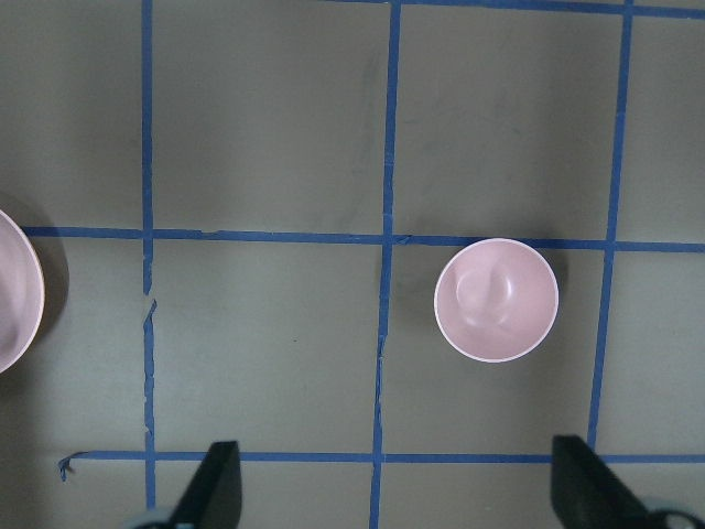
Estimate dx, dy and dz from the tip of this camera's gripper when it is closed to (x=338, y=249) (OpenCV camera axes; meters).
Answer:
(-0.028, -0.075, 0.361)

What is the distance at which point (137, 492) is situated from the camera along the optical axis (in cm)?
54.4

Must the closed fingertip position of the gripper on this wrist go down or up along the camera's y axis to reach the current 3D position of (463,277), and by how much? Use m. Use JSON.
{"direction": "up", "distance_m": 0.047}

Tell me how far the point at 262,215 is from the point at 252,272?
0.194 feet

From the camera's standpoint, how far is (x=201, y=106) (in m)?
0.499

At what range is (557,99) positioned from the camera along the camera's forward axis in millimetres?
512

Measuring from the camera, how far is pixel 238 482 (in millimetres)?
145

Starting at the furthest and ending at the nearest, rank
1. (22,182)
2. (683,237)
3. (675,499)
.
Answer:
(675,499), (683,237), (22,182)

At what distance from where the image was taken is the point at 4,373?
0.522 metres

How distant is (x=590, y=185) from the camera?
525 mm

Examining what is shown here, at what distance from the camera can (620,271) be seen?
0.537m

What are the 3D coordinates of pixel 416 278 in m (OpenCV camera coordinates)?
(0.065, 0.012, 0.530)

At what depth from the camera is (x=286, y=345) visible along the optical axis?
0.532m

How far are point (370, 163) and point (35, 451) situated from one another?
46.0 cm

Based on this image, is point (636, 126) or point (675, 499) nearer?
point (636, 126)

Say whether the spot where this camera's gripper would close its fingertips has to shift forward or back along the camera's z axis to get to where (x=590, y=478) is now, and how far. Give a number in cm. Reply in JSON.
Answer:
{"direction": "back", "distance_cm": 3.9}

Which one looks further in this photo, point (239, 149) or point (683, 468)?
point (683, 468)

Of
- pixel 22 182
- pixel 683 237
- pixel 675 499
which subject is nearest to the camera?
pixel 22 182

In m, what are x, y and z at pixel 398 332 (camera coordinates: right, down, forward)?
(0.046, 0.069, 0.536)

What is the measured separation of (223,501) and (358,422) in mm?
434

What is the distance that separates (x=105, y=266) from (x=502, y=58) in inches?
17.59

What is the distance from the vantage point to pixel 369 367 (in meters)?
0.539

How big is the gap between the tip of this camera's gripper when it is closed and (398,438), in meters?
0.411

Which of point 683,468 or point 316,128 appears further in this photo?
point 683,468

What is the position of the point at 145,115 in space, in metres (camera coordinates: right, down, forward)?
(-0.203, -0.147, 0.498)

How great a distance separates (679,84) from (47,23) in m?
0.623

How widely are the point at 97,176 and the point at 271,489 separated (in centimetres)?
37.0
